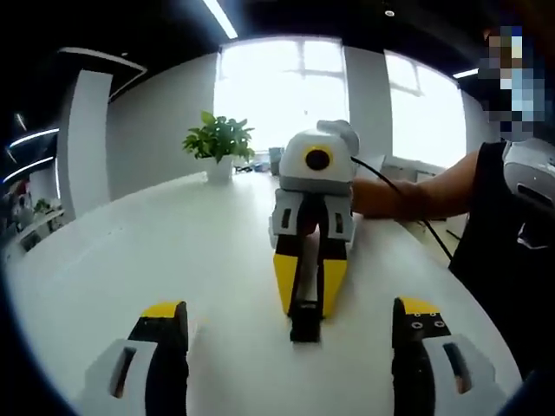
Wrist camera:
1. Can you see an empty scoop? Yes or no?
no
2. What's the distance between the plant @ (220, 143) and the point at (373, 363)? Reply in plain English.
Somewhere around 0.878 m.
